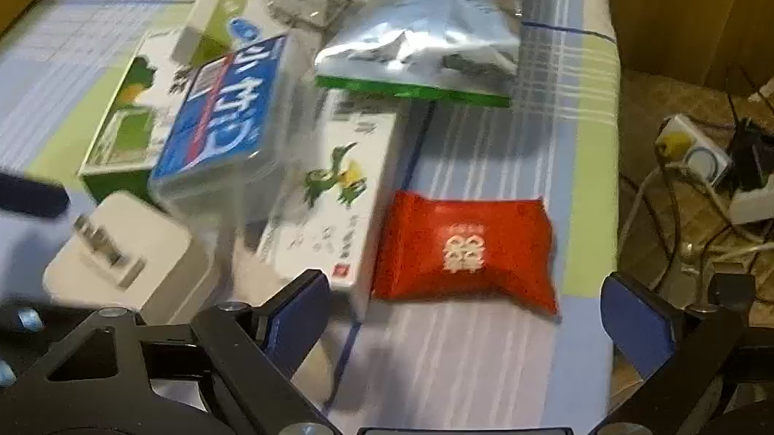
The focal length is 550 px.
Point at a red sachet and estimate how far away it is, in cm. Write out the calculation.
Location: (439, 248)
Endpoints: (381, 241), (548, 257)
Size in the image = √((548 − 381)² + (257 − 241)²) = 168 px
Real size ≈ 6.2 cm
Distance from the camera = focal length × real size / size in the image = 550 × 6.2 / 168 = 20.3 cm
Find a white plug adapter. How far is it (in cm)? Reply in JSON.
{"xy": [129, 255], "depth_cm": 17.1}
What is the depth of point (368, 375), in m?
0.18
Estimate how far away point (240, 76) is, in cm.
20.8
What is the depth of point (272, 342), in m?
0.09
